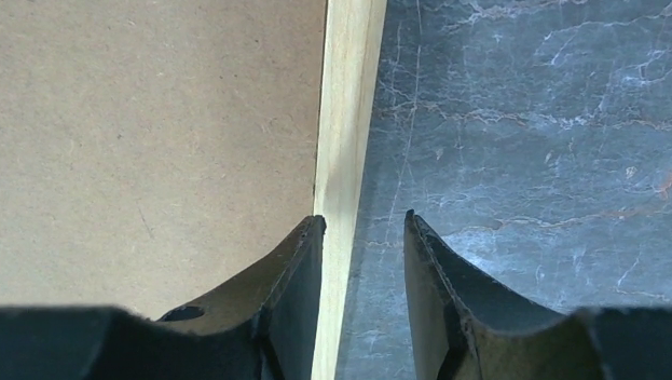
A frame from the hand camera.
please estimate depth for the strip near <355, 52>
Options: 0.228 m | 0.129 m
0.129 m
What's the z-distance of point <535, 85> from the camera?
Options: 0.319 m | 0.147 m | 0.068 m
0.147 m
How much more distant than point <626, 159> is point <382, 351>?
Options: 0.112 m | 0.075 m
0.075 m
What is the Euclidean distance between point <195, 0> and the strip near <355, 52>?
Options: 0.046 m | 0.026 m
0.046 m
